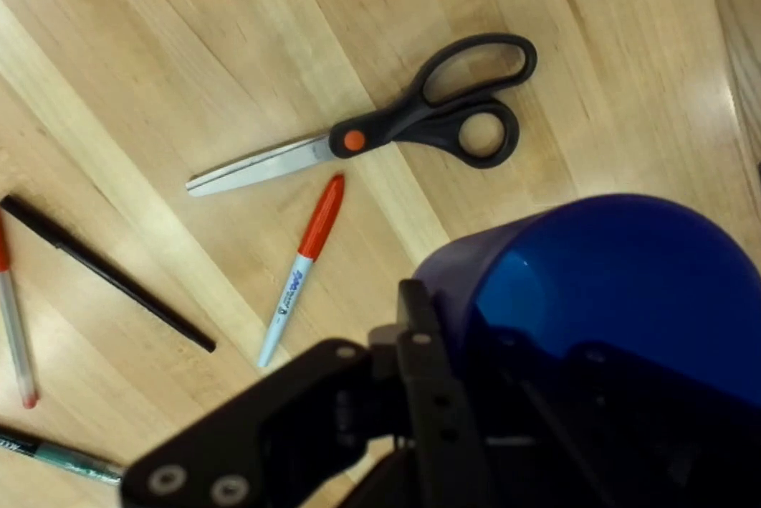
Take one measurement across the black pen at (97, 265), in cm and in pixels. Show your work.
True span ≈ 14.8 cm
Edge pixels: (3, 198), (214, 348)
Span in the image = √((214 - 3)² + (348 - 198)²) = 259 px
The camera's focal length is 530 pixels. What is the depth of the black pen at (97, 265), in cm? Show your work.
Depth = focal length × true span / span in the image = 530 × 14.8 / 259 = 30.3 cm
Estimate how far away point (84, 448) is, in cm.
38.4
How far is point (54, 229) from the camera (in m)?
0.305
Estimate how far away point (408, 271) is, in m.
0.327
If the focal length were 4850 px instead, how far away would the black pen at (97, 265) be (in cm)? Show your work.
Depth = focal length × true span / span in the image = 4850 × 14.8 / 259 = 277.1 cm
